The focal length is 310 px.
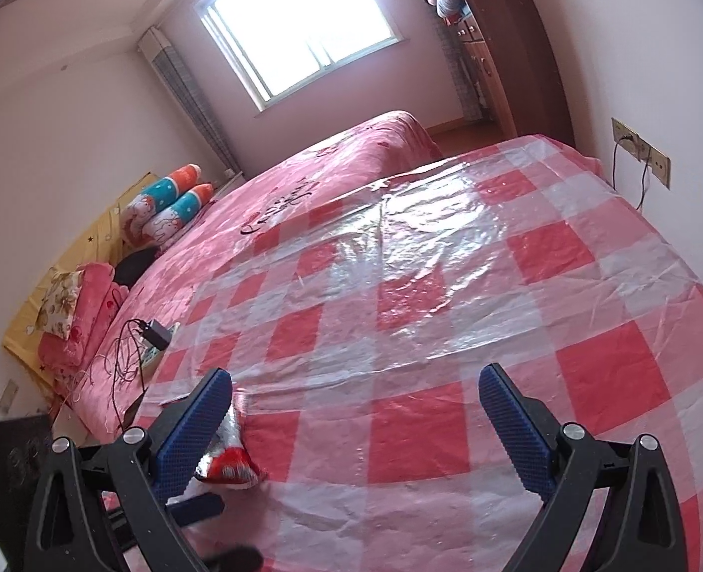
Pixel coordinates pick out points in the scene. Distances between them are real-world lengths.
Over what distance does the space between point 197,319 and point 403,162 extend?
0.912 m

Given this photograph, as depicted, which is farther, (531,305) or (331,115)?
(331,115)

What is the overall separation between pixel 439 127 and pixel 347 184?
1.901 meters

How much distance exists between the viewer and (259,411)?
0.226 metres

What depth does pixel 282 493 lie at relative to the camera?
0.526ft

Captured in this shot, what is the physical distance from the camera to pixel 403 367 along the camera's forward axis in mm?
192

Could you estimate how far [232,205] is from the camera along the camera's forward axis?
1590 mm

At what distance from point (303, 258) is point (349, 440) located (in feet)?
0.829

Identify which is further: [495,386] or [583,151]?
[583,151]

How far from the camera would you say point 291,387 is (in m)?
0.229

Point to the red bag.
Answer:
(228,461)

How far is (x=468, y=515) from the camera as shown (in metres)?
0.106

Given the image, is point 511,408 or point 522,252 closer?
point 511,408

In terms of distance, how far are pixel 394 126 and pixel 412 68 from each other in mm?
1279

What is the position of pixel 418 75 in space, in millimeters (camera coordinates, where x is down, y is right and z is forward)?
(-1651, 515, 1964)

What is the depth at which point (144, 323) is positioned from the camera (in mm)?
601

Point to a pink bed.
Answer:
[305,177]

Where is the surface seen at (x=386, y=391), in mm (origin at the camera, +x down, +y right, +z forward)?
(66, 22, 185)

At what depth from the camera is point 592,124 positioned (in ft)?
2.665

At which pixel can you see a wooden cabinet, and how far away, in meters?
[505,53], 0.926 meters
